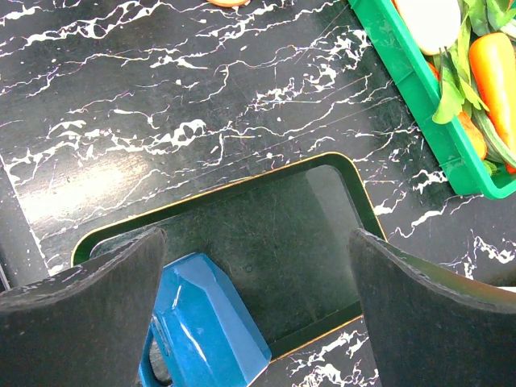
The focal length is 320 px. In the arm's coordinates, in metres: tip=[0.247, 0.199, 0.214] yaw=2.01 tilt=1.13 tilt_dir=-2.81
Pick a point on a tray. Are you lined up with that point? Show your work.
Tray: pixel (275, 229)
Where the gripper would land if lowered straight down: (217, 260)
Gap right in the picture ≈ 0.063 m
Gap up in the picture ≈ 0.036 m
Picture right, in the arm's axes = (cos(yaw), sin(yaw)) = (cos(2.01), sin(2.01)) = (-0.425, 0.905)
Picture up, in the arm's axes = (-sin(yaw), cos(yaw)) = (-0.905, -0.425)
Move = gap right × picture right + gap up × picture up = 0.063 × (-0.425, 0.905) + 0.036 × (-0.905, -0.425) = (-0.059, 0.042) m
Target = tip + move = (0.247, 0.199) + (-0.059, 0.042) = (0.188, 0.241) m
Length of the move = √((-0.059)² + 0.042²) = 0.072 m
Lined up (within 0.02 m)? 0.072 ≥ 0.02, so no
